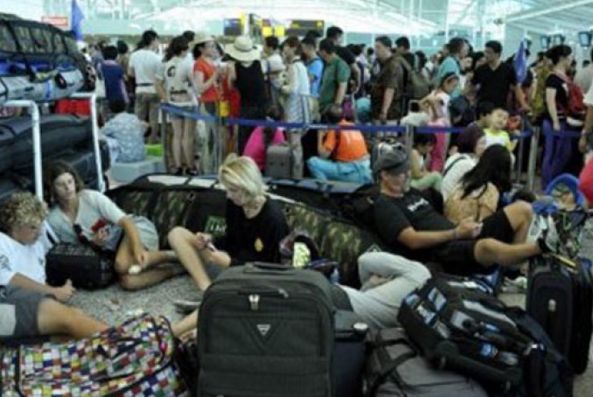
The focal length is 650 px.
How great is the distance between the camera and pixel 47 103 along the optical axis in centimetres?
519

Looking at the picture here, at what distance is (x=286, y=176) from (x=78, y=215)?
260cm

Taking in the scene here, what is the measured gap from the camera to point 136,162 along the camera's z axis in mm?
7407

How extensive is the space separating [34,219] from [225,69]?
4307mm

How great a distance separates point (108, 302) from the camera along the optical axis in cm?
378

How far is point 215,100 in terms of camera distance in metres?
7.56

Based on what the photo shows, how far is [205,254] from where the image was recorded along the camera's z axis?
3.84m

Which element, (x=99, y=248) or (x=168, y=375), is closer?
(x=168, y=375)

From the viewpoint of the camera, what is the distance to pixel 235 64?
23.3 ft

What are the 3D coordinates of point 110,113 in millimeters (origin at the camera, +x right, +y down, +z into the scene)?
(-2951, -1354, 10433)

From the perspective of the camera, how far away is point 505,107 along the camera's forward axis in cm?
746

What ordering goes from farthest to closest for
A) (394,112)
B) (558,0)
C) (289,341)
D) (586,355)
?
(558,0) → (394,112) → (586,355) → (289,341)

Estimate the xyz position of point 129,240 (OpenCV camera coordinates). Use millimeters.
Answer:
(-1017, 260, 3992)

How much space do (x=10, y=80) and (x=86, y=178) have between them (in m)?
1.23

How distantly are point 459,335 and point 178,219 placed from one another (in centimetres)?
252

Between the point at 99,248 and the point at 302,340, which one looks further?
the point at 99,248

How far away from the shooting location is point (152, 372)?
2311mm

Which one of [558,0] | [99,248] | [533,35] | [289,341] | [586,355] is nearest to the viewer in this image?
[289,341]

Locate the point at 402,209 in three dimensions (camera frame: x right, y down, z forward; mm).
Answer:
(632, 65, 3821)

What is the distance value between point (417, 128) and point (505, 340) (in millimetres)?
3843

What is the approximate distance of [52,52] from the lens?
15.0 ft

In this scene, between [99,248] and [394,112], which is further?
[394,112]

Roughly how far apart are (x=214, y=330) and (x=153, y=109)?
7528mm
